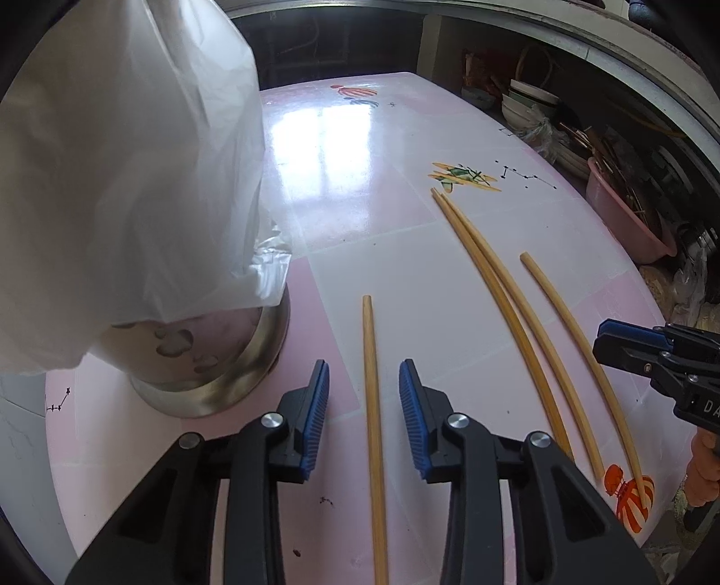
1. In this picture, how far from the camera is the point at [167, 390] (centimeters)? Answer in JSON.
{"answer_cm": 10.9}
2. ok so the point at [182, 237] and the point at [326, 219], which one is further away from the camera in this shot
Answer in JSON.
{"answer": "point at [326, 219]"}
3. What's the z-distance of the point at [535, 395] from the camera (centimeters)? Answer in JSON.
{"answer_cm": 13.0}
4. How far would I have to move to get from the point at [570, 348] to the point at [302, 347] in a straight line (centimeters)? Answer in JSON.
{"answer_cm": 17.2}
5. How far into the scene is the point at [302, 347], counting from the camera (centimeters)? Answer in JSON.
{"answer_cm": 14.1}
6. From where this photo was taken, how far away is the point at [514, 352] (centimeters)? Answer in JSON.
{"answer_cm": 14.4}
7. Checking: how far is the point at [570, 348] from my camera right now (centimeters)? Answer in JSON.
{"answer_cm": 14.5}
